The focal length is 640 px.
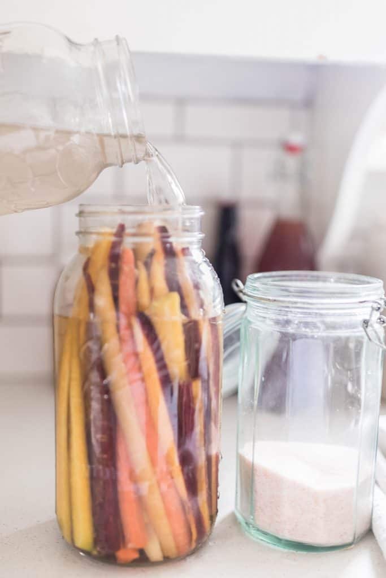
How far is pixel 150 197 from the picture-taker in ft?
1.66

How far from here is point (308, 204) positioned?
40.4 inches

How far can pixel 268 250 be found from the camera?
3.11ft

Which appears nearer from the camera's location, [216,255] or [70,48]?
[70,48]

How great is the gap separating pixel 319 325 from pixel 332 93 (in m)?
0.57

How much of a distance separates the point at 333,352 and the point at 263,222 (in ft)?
1.80

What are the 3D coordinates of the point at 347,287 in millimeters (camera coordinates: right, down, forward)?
(114, -1, 471)

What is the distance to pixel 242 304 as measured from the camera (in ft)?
1.74

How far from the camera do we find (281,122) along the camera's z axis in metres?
0.98

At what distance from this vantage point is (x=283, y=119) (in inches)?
38.7

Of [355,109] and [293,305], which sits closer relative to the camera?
[293,305]

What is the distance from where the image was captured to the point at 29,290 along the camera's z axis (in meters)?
0.95

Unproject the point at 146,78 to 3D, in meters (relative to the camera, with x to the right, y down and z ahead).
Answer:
(-0.07, -0.31, 0.93)

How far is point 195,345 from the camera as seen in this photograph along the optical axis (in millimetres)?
431

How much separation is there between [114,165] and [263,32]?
0.19m

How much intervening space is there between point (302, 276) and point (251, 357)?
10 centimetres

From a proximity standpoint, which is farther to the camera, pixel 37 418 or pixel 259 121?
pixel 259 121

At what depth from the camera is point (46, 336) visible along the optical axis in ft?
3.16

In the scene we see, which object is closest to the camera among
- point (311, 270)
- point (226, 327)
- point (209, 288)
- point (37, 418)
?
point (209, 288)

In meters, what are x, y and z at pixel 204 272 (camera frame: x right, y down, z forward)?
(0.01, -0.01, 0.45)

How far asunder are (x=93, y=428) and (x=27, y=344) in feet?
1.86

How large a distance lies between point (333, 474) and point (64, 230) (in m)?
0.60

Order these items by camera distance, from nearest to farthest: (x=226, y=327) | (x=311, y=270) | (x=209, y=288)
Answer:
1. (x=209, y=288)
2. (x=226, y=327)
3. (x=311, y=270)
